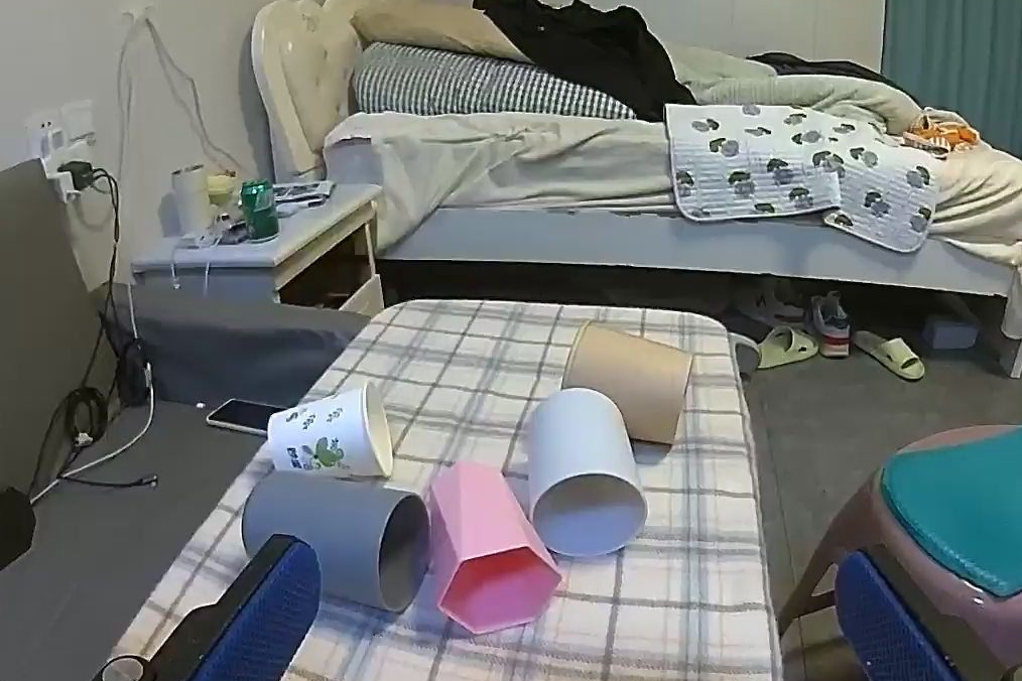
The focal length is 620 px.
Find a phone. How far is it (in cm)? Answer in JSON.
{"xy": [241, 416], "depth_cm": 82.1}
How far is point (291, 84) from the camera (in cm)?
133.8
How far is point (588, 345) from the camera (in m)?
0.452
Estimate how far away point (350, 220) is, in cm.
126.5
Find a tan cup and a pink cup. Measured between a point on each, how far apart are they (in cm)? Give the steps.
Tan cup: pixel (644, 375), depth: about 44.0 cm
Pink cup: pixel (493, 570), depth: about 31.0 cm
Difference in the image plane: about 13.5 cm
Depth difference = 44.0 - 31.0 = 13.0 cm
Distance = sqrt(difference in the image plane^2 + depth difference^2) = sqrt(13.5^2 + 13.0^2) = 18.7 cm
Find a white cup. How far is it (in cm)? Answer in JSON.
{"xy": [337, 434], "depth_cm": 40.1}
